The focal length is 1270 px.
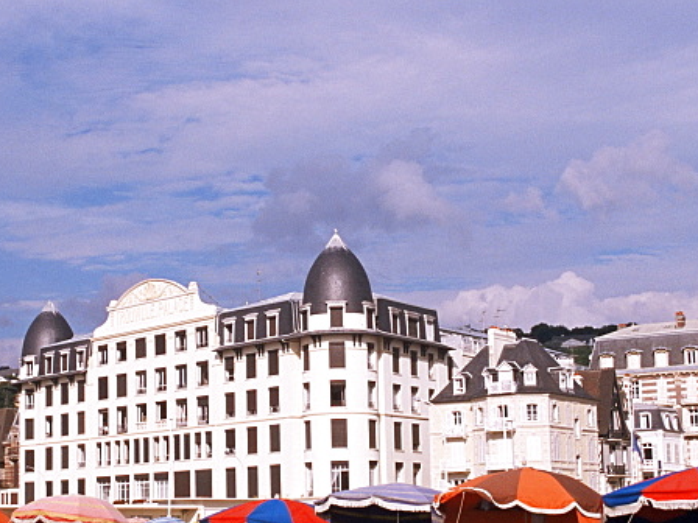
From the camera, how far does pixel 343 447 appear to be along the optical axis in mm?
56193

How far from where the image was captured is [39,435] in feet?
229

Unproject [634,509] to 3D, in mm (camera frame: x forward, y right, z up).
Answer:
(14982, 3358, -2926)

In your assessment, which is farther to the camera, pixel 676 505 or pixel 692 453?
pixel 692 453

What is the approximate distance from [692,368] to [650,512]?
47.9 meters

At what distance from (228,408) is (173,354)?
4624 mm

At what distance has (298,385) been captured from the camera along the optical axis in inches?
2272

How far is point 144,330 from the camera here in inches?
2542

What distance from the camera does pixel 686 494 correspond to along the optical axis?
14.7m

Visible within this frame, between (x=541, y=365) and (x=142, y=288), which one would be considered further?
(x=142, y=288)

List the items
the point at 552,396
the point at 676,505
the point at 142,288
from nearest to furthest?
the point at 676,505 < the point at 552,396 < the point at 142,288

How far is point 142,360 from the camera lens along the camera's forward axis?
64477mm

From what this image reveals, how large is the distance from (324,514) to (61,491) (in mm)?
52502

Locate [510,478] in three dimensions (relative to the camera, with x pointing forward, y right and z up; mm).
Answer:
(15808, 2001, -2705)

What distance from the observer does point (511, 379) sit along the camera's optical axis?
5510 cm

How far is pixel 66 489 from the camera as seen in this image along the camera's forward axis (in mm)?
67563

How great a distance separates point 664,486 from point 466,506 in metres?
2.71

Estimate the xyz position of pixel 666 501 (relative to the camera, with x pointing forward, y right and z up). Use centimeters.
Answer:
(1477, 367, -279)

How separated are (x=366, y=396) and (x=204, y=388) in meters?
8.83

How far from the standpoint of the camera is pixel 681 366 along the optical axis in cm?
6194

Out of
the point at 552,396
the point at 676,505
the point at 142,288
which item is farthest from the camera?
the point at 142,288

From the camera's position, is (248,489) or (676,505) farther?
(248,489)

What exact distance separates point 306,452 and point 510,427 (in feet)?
30.5
